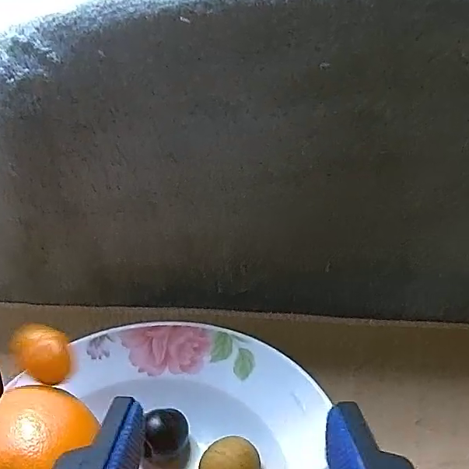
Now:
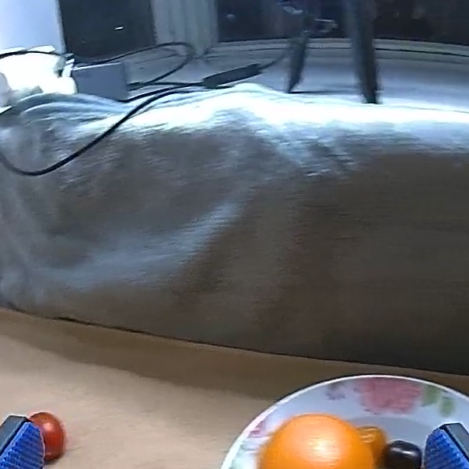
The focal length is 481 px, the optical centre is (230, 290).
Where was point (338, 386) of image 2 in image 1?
[103, 341]
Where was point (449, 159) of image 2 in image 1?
[174, 14]
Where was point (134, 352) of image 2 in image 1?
out of view
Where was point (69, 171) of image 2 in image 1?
out of view
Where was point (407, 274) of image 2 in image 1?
[160, 183]
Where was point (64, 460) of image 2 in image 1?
out of view
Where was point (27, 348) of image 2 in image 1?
out of view
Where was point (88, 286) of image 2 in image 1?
out of view
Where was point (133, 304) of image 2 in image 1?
out of view
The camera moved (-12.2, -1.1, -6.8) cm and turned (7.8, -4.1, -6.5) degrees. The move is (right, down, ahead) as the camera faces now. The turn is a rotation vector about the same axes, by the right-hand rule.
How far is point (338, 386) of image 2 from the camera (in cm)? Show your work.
Same point in image 1: (103, 341)
Lens distortion: small
Without the rotation = (103, 341) rotated by (-7.8, 4.1, 6.5) degrees = (128, 394)
Shift in x = 128 - 338 = -210 px
Pixels from centre = 128 - 230 = -102 px
Depth = (focal length * move right - pixels from centre * move ahead) / shift = (481 * (-12.2) - (-102) * (-6.8)) / (-210) = (-5868.2 - 693.6) / (-210) = -6561.8 / (-210) = 31.2 cm
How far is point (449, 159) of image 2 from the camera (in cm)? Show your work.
Same point in image 1: (174, 14)
Lens distortion: too large to triangulate
Estimated depth: about 24.4 cm
